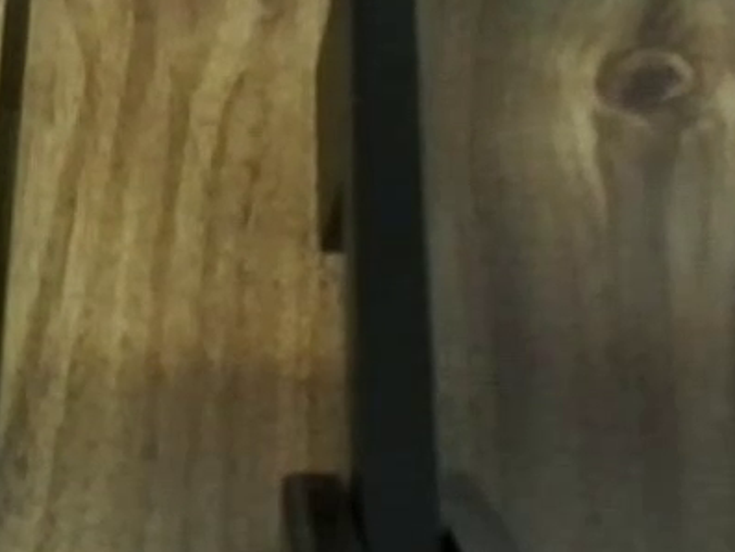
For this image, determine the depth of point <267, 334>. 21.9 cm
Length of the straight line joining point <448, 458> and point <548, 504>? 1.6 cm
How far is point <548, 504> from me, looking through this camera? 21.3 cm
